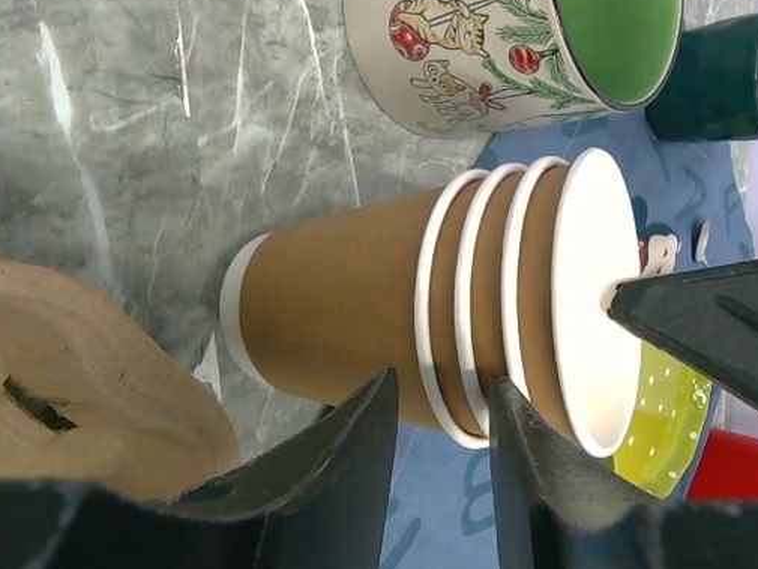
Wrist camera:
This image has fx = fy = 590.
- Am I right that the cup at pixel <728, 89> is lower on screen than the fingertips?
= no
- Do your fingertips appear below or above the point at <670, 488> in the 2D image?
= above
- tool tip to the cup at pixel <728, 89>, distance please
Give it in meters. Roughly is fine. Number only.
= 0.37
